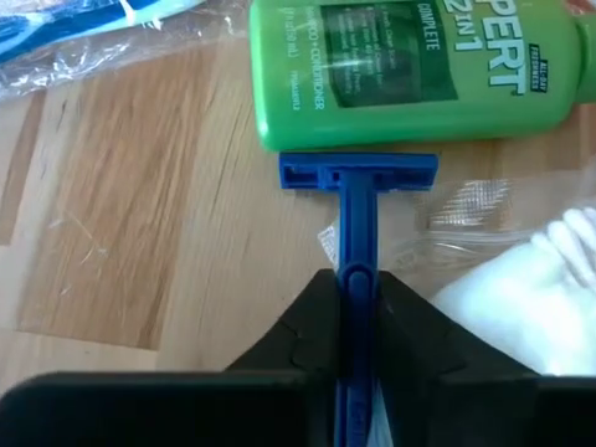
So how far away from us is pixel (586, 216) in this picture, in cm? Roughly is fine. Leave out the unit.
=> 9
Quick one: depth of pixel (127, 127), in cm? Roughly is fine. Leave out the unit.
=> 10
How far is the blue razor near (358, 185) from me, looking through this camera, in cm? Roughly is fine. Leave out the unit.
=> 9
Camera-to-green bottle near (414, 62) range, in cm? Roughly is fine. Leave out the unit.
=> 8
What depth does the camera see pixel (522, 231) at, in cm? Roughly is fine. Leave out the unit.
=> 10
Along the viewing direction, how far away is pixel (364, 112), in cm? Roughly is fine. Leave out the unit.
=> 8
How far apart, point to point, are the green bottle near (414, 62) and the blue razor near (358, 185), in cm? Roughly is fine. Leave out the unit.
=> 3
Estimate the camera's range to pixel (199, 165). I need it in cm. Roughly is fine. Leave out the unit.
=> 10
